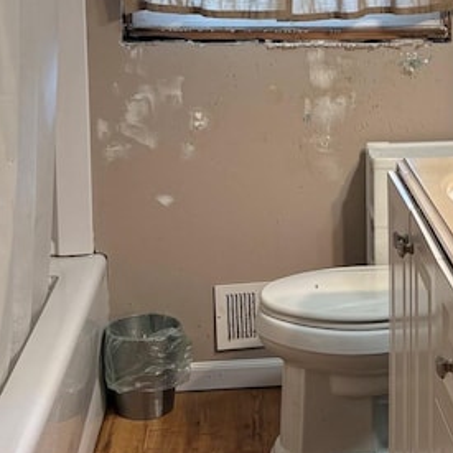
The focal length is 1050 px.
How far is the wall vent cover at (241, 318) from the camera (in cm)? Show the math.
Edges: (237, 283), (237, 352)
Physical span ≈ 21.1 cm
Span in the image = 352 − 283 = 69 px
Depth = focal length × physical span / span in the image = 1050 × 21.1 / 69 = 321.1 cm
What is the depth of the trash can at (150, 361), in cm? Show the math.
Edges: (145, 313), (145, 421)
Physical span ≈ 31.2 cm
Span in the image = 421 − 313 = 108 px
Depth = focal length × physical span / span in the image = 1050 × 31.2 / 108 = 303.3 cm
